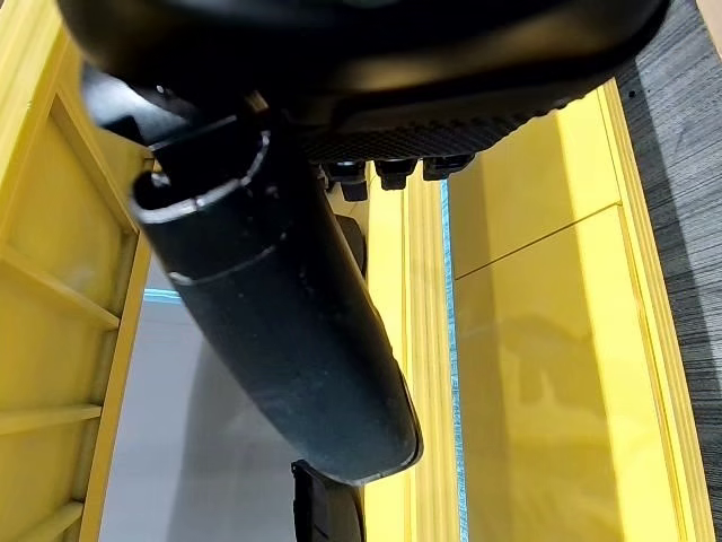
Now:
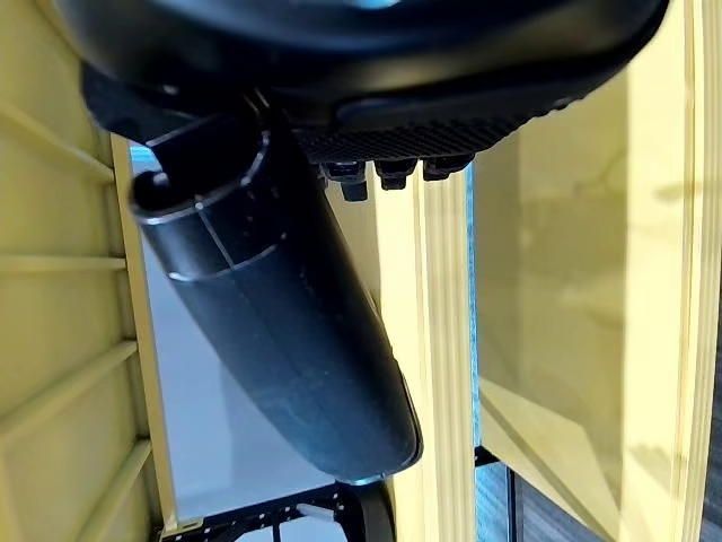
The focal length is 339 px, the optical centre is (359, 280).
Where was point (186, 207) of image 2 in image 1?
on the gripper
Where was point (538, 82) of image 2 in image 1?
on the gripper
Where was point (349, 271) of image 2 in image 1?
on the gripper
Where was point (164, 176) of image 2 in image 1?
on the gripper
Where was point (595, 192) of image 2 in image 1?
[579, 383]
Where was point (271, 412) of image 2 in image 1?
on the gripper
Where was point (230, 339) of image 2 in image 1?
on the gripper
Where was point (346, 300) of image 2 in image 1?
on the gripper
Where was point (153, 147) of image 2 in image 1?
on the gripper
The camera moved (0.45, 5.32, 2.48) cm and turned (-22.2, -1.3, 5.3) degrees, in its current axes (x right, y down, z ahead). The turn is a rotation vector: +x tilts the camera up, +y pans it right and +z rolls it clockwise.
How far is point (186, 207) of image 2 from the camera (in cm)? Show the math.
Same point in image 1: it moves with the camera, so can't triangulate
Depth ~ 5.4 cm
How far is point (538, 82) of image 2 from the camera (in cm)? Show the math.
Same point in image 1: it moves with the camera, so can't triangulate
Depth ~ 5.7 cm
